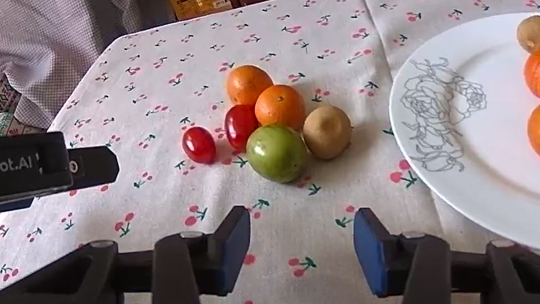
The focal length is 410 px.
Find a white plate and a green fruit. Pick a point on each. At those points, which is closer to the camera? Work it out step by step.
White plate: pixel (499, 179), depth ≈ 17.2 cm
Green fruit: pixel (276, 153), depth ≈ 20.4 cm
Comparison: 17.2 < 20.4
Closer: white plate
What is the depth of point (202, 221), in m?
0.207
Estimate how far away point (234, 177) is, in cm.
22.7
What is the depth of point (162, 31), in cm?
42.2
